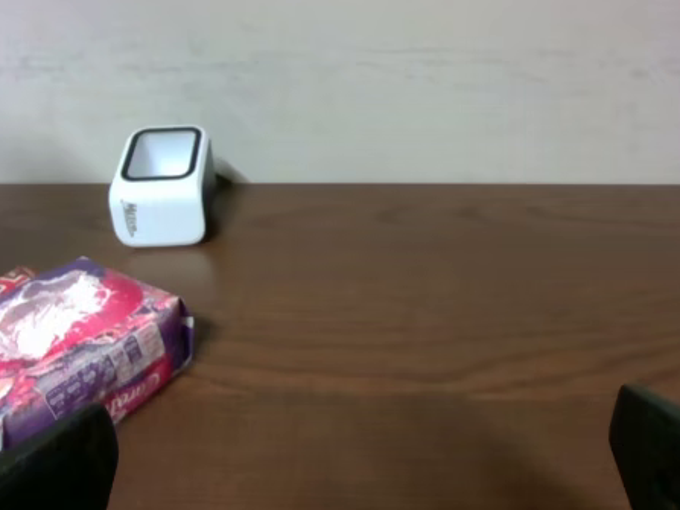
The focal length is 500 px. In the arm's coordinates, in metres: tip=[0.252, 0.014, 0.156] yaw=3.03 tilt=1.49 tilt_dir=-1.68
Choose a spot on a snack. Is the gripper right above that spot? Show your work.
Snack: at (54, 346)
Going straight down, the gripper lands: below the picture
Error right in the picture ≈ -0.174 m
Error up in the picture ≈ 0.151 m
Picture right, in the arm's axes = (cos(yaw), sin(yaw)) = (cos(3.03), sin(3.03)) = (-0.994, 0.111)
Picture up, in the arm's axes = (-sin(yaw), cos(yaw)) = (-0.111, -0.994)
Move = error right · picture right + error up · picture up = -0.174 · (-0.994, 0.111) + 0.151 · (-0.111, -0.994) = (0.156, -0.169) m
Target = tip + move = (0.252, 0.014) + (0.156, -0.169) = (0.408, -0.155) m
Length of the move = √(0.156² + (-0.169)²) = 0.230 m
Lined up (within 0.02 m)? 0.230 ≥ 0.02, so no
